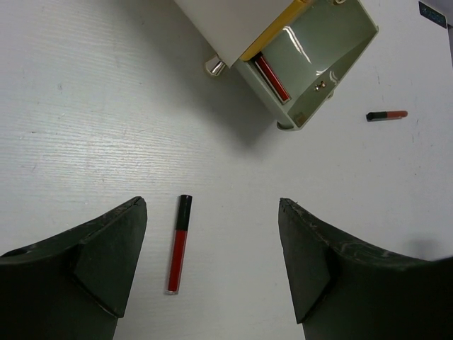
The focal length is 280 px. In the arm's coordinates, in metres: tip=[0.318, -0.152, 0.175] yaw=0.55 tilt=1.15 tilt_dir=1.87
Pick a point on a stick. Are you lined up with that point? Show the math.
Stick: at (178, 244)
Spot straight below the gripper: (143, 215)
Offset right in the picture: about 0.036 m
Offset up in the picture: about -0.029 m
Picture right, in the arm's axes = (cos(yaw), sin(yaw)) = (cos(0.55), sin(0.55)) = (0.853, 0.523)
Picture up, in the arm's axes = (-sin(yaw), cos(yaw)) = (-0.523, 0.853)
Move = offset right * picture right + offset up * picture up = 0.036 * (0.853, 0.523) + (-0.029) * (-0.523, 0.853) = (0.046, -0.006) m
Target = tip + move = (0.318, -0.152) + (0.046, -0.006) = (0.364, -0.158) m
Length of the move = sqrt(0.046^2 + (-0.006)^2) = 0.046 m
Lined up (within 0.02 m)? 0.046 >= 0.02, so no
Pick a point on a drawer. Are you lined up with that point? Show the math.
Drawer: at (333, 49)
Spot straight below the gripper: (143, 215)
Offset right in the picture: about 0.234 m
Offset up in the picture: about 0.231 m
Picture right, in the arm's axes = (cos(yaw), sin(yaw)) = (cos(0.55), sin(0.55)) = (0.853, 0.523)
Picture up, in the arm's axes = (-sin(yaw), cos(yaw)) = (-0.523, 0.853)
Move = offset right * picture right + offset up * picture up = 0.234 * (0.853, 0.523) + 0.231 * (-0.523, 0.853) = (0.079, 0.319) m
Target = tip + move = (0.318, -0.152) + (0.079, 0.319) = (0.397, 0.167) m
Length of the move = sqrt(0.079^2 + 0.319^2) = 0.329 m
Lined up (within 0.02 m)? 0.329 >= 0.02, so no
